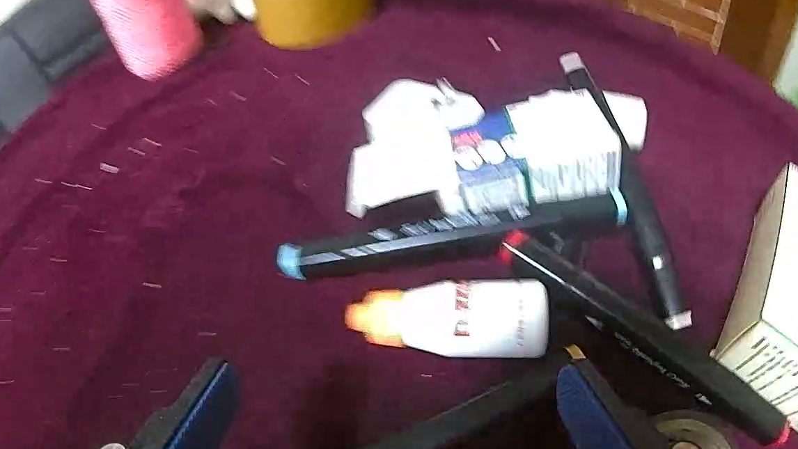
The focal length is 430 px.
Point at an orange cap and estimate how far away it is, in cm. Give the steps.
Position in the image: (375, 317)
Opposite edges: (374, 291), (374, 343)
Apparent size = 343 − 291 = 52 px
Actual size ≈ 1.9 cm
Distance from the camera = focal length × actual size / apparent size = 430 × 1.9 / 52 = 15.7 cm
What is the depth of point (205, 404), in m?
0.087
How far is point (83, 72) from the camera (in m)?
0.386
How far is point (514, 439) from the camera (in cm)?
13.5
